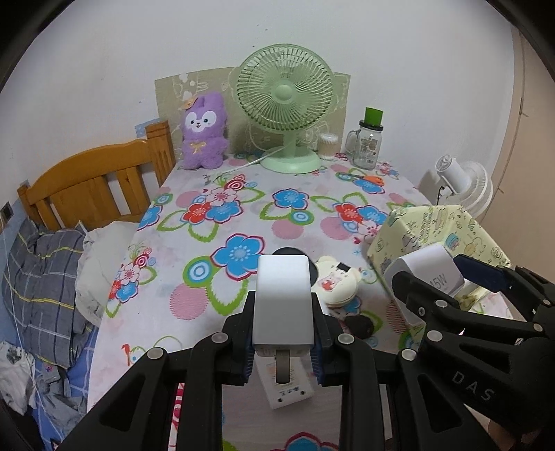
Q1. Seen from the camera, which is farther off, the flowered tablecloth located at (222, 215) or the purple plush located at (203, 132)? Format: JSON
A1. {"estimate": "purple plush"}

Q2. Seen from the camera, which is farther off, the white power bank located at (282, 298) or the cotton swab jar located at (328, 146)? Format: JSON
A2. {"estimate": "cotton swab jar"}

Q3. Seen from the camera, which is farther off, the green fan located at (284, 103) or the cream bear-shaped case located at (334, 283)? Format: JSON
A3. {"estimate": "green fan"}

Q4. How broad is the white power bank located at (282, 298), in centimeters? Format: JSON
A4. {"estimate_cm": 2.5}

